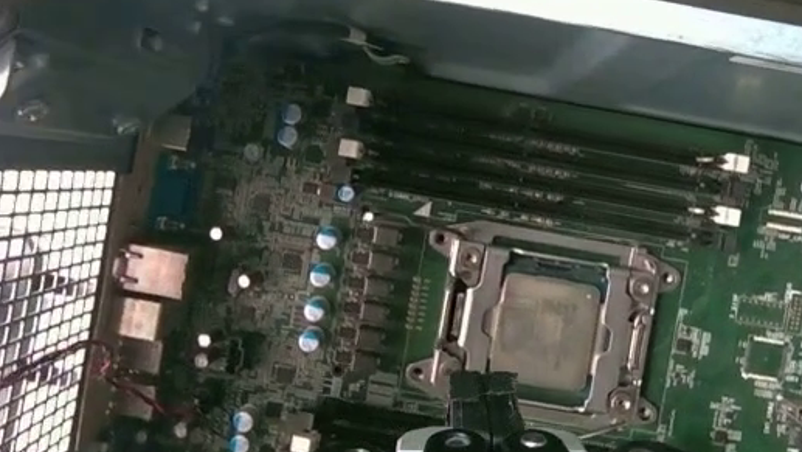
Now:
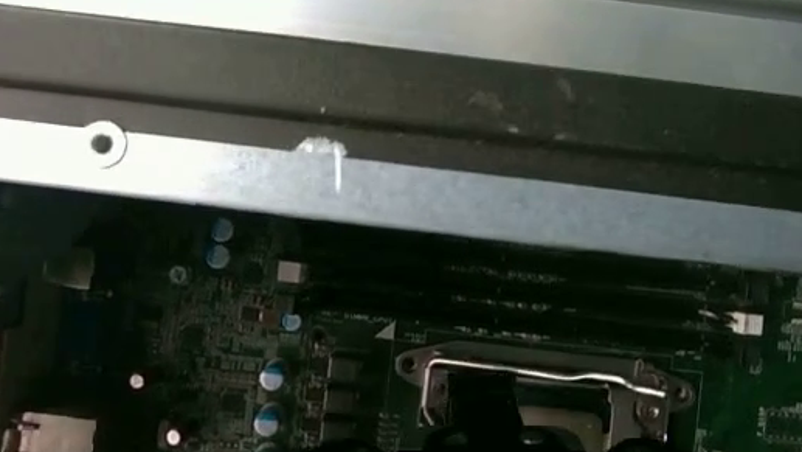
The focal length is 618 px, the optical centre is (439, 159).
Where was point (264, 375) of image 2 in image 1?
[320, 236]
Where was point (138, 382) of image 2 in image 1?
[217, 235]
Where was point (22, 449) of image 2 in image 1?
[128, 273]
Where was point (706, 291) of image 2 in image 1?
[695, 191]
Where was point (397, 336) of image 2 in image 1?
[432, 214]
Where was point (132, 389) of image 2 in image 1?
[212, 240]
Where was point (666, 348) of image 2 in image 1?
[658, 238]
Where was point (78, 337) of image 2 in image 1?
[168, 196]
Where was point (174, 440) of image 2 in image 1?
[245, 283]
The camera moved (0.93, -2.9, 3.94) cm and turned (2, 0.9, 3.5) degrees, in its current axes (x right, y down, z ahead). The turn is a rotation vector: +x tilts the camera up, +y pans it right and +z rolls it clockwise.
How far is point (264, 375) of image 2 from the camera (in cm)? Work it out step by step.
In image 1: (320, 236)
Lens distortion: small
Corrected for the turn = (320, 236) rotated by (-2, -0.9, -3.5) degrees = (315, 266)
Disparity in y = 266 - 375 = -109 px
Pixels from centre = 266 - 159 = 107 px
Depth = (focal length × move down - pixels from centre × move ahead) / disparity = (618 × (-2.9) - 107 × 3.94) / (-109) = (-1792.2 - 421.58) / (-109) = -2213.78 / (-109) = 20.3 cm
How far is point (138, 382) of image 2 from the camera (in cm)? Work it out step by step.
In image 1: (217, 235)
Lens distortion: small
Corrected for the turn = (217, 235) rotated by (-2, -0.9, -3.5) degrees = (211, 271)
Disparity in y = 271 - 382 = -111 px
Pixels from centre = 271 - 159 = 112 px
Depth = (focal length × move down - pixels from centre × move ahead) / disparity = (618 × (-2.9) - 112 × 3.94) / (-111) = (-1792.2 - 441.28) / (-111) = -2233.48 / (-111) = 20.1 cm
